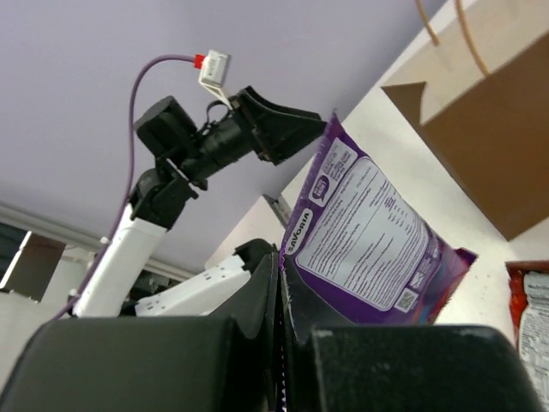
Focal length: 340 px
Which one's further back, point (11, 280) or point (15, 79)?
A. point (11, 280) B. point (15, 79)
A. point (11, 280)
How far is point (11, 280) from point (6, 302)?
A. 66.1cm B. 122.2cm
A. 66.1cm
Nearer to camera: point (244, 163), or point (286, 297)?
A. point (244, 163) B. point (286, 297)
B. point (286, 297)
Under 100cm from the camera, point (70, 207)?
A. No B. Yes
B. Yes
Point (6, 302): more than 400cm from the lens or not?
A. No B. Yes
A. No
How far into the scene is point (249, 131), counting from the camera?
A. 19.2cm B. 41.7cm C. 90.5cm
B. 41.7cm
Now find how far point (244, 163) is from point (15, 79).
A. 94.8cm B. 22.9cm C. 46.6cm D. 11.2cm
C. 46.6cm
